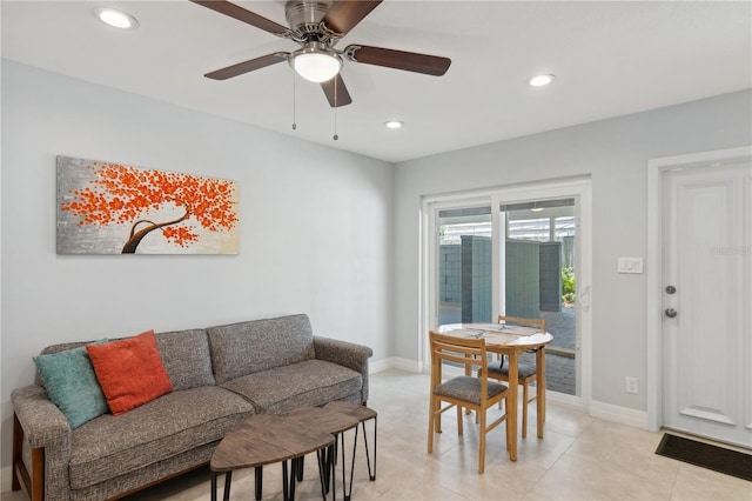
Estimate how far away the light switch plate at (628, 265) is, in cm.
328.9
